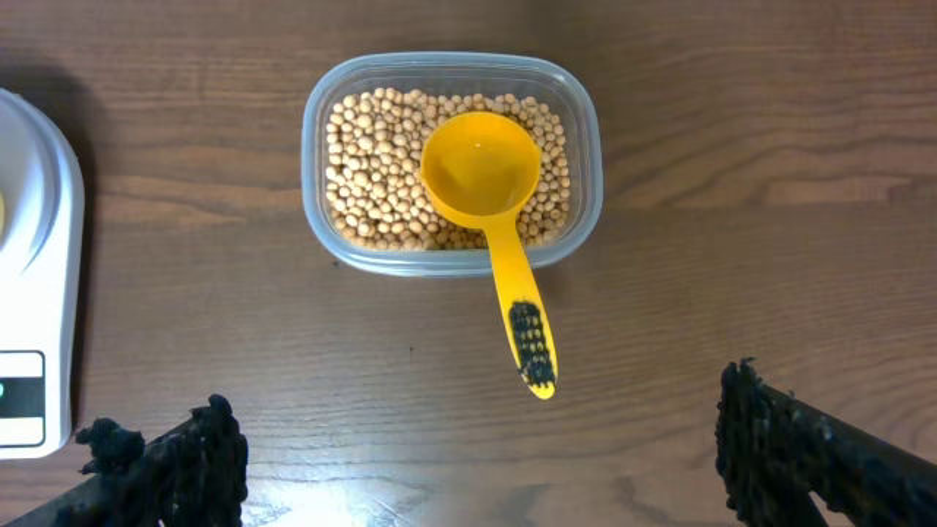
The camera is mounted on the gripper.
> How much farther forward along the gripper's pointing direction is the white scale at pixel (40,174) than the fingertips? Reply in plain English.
Roughly 18.9 centimeters.
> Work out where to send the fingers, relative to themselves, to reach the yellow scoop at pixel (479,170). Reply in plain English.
Should be 0.7 centimeters to the right, 0.5 centimeters up and 19.7 centimeters forward.
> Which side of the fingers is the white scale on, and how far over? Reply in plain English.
About 24.1 centimeters to the left, I think.
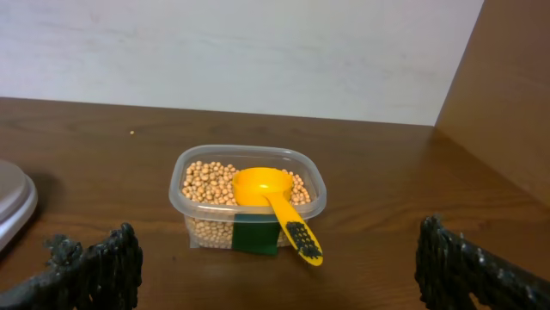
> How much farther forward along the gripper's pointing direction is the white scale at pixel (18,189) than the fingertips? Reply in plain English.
Roughly 17.3 centimeters.
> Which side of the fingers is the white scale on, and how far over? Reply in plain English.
About 26.6 centimeters to the left, I think.
